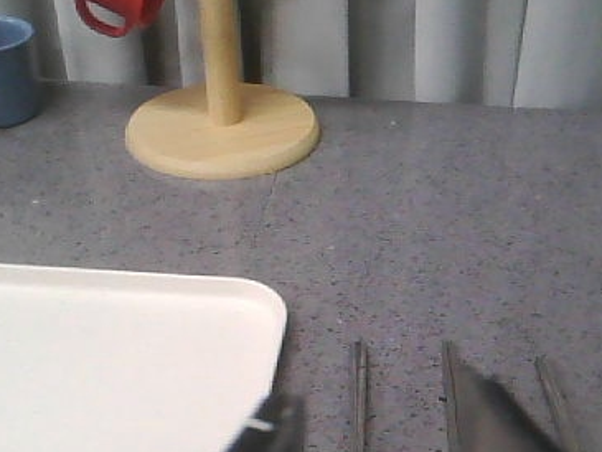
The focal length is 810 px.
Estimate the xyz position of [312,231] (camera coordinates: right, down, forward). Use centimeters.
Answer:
(0.8, 0.4, 53.3)

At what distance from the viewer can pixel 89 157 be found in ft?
2.03

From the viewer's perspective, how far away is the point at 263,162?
597mm

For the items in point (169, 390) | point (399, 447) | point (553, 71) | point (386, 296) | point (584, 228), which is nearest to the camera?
point (399, 447)

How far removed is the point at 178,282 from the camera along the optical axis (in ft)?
1.55

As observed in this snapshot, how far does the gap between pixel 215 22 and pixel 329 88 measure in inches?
5.65

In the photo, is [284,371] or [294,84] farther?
[294,84]

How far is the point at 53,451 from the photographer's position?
1.257ft

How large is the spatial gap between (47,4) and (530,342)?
0.51 meters

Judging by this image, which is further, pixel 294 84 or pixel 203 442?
pixel 294 84

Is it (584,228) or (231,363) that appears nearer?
(231,363)

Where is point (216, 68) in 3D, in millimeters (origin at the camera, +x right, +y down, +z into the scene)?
(-62, -118, 617)

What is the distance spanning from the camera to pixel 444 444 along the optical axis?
0.38 meters

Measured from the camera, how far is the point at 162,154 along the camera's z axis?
60.1 cm

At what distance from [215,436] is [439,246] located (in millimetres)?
201

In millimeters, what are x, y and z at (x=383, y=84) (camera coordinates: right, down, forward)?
(73, -125, 716)

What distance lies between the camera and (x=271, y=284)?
487 millimetres

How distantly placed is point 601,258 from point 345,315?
0.568ft

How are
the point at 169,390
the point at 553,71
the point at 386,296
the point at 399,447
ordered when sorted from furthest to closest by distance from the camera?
the point at 553,71 → the point at 386,296 → the point at 169,390 → the point at 399,447

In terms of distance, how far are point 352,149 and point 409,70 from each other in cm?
12.2

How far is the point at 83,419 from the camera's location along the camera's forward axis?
399 mm

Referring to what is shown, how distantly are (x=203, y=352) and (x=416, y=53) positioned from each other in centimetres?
36.3

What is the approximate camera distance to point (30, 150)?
626 mm
